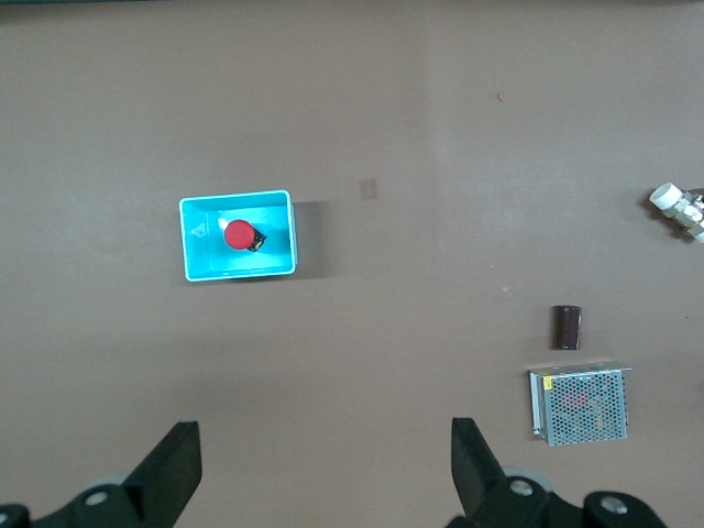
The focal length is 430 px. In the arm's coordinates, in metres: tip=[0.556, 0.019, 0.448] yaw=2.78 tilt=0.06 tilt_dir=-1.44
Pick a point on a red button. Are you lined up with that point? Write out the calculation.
Red button: pixel (240, 235)
Where the gripper would land: (357, 299)
Gap right in the image ≈ -0.147 m
Gap up in the image ≈ 0.091 m
Image right, in the arm's axes = (cos(yaw), sin(yaw)) = (cos(2.78), sin(2.78)) = (-0.935, 0.354)
Image up, in the arm's axes = (-sin(yaw), cos(yaw)) = (-0.354, -0.935)
Move = gap right × image right + gap up × image up = -0.147 × (-0.935, 0.354) + 0.091 × (-0.354, -0.935) = (0.105, -0.137) m
Goal = tip + move = (0.556, 0.019) + (0.105, -0.137) = (0.661, -0.118) m
Distance to move = √(0.105² + (-0.137)²) = 0.173 m
Lined up (within 0.02 m)? 0.173 ≥ 0.02, so no
